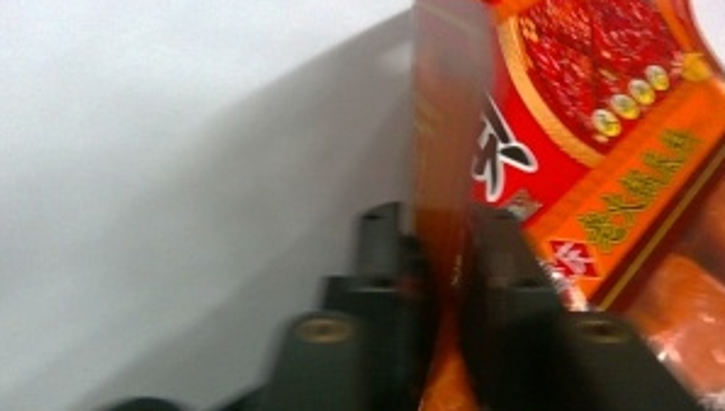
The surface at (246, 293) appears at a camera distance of 10.4 cm.
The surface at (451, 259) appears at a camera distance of 9.0 cm.
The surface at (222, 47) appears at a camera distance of 13.1 cm.
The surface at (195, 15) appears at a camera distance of 13.3 cm.
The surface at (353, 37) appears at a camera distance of 14.6 cm.
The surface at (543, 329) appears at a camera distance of 7.1 cm.
